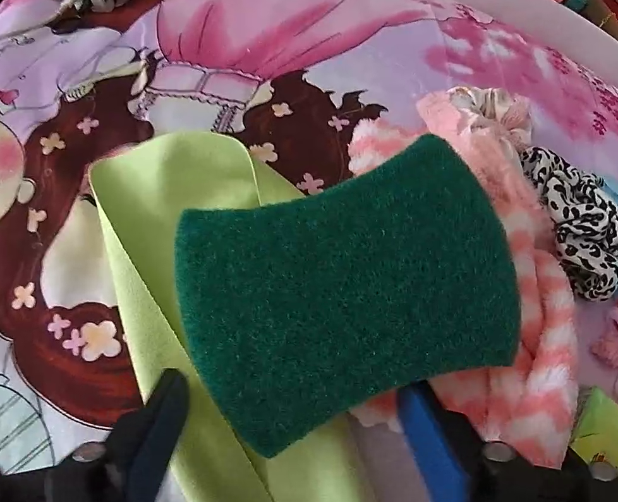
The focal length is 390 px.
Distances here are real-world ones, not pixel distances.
Determine the distance from pixel 98,7 to pixel 440,492. -> 339 millimeters
Pixel 424,219 — depth? -> 102 millimeters
Which is the more distant of pixel 98,7 and pixel 308,241? -> pixel 98,7
